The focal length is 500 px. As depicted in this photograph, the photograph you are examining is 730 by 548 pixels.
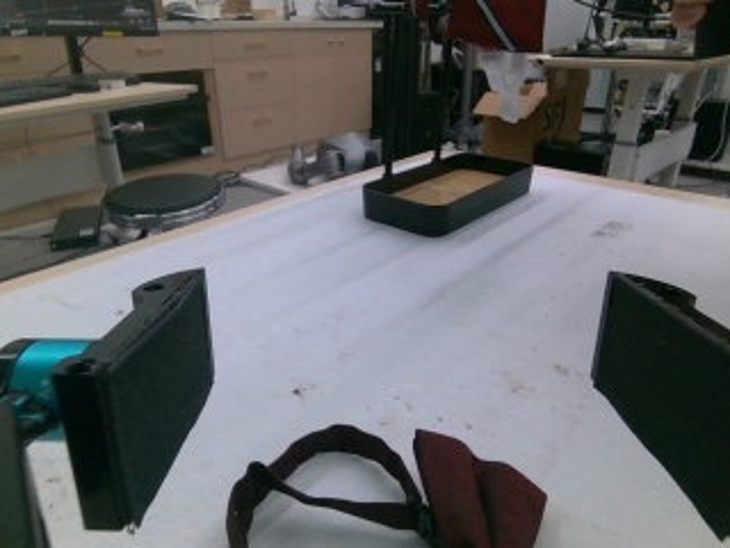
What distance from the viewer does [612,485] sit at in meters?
0.21

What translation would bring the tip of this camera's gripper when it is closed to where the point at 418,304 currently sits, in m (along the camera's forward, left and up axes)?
(0.229, -0.030, -0.014)

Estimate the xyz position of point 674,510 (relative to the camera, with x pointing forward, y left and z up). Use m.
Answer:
(0.197, -0.122, -0.093)

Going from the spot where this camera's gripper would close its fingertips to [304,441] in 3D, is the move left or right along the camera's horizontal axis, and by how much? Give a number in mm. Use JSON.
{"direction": "left", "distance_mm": 33}

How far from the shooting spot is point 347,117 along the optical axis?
3.45 m

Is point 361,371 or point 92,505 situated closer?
point 92,505

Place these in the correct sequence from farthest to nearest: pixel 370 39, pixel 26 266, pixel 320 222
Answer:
pixel 370 39
pixel 26 266
pixel 320 222

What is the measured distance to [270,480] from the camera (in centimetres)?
18.6

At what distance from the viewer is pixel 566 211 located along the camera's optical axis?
51.1cm

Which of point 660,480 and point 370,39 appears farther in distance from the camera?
point 370,39

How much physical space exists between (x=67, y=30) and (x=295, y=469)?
6.138 ft

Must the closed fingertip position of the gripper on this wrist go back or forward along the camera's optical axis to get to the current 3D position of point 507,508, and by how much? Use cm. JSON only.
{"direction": "forward", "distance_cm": 6.1}

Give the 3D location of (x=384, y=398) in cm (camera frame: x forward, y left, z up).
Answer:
(25.6, -1.0, -6.4)

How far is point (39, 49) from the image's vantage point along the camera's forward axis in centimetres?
205.9

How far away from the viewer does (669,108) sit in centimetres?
273.0

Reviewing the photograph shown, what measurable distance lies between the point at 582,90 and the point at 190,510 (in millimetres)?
2536

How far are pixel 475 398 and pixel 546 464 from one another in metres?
0.05

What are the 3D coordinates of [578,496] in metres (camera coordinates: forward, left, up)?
(0.202, -0.087, -0.091)

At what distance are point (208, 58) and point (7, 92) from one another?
143.3cm

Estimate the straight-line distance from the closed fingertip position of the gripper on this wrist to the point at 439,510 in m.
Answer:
0.09

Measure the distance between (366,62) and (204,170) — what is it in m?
1.40

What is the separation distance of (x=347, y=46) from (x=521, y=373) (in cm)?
338.0

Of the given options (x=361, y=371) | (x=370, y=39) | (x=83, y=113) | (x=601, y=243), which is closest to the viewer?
(x=361, y=371)

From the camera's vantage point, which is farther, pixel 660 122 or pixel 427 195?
pixel 660 122

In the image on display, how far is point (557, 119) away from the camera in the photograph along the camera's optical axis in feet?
7.58

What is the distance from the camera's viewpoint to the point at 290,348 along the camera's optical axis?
11.68 inches

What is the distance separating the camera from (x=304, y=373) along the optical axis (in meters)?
0.27
